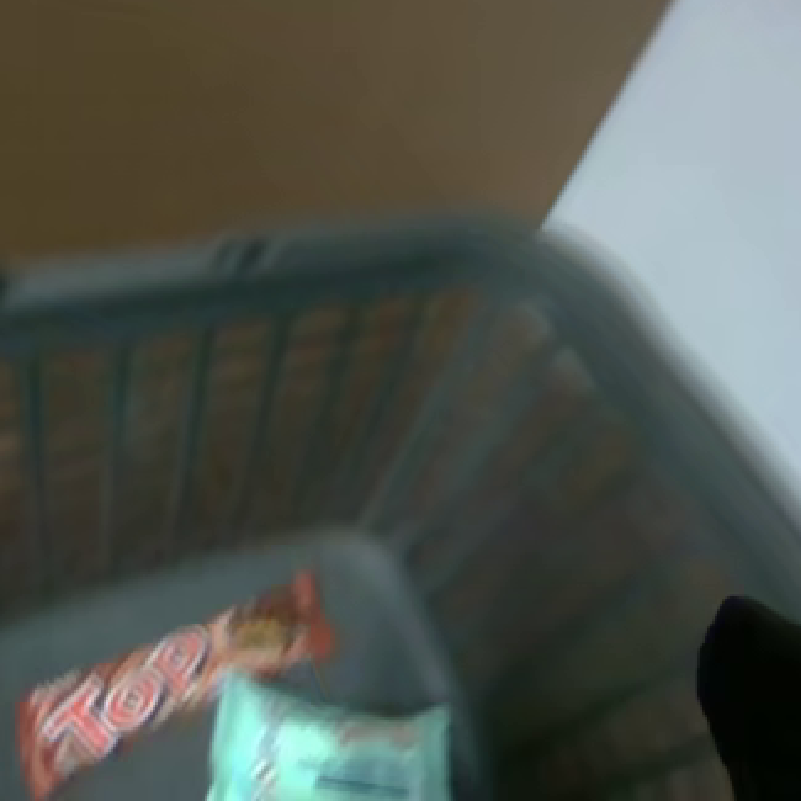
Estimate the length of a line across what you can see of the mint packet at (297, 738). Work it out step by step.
Physical size ≈ 12.9 cm
Edges: (213, 738), (449, 738)
Size in pixels = 449 - 213 = 236 px
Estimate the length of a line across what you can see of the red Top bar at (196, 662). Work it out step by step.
Physical size ≈ 18.2 cm
Edges: (21, 753), (321, 599)
Size in pixels = √((321 - 21)² + (753 - 599)²) = 337 px
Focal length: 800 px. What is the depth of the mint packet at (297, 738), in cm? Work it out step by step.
Distance = focal length × physical size / size in pixels = 800 × 12.9 / 236 = 43.7 cm
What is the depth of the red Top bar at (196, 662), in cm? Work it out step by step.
Distance = focal length × physical size / size in pixels = 800 × 18.2 / 337 = 43.2 cm
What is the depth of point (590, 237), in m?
0.638
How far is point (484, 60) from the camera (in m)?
0.490
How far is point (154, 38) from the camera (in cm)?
38.0
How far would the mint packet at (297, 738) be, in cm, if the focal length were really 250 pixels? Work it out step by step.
Distance = focal length × physical size / size in pixels = 250 × 12.9 / 236 = 13.7 cm
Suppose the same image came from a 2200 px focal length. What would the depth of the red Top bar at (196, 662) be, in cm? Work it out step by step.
Distance = focal length × physical size / size in pixels = 2200 × 18.2 / 337 = 118.8 cm
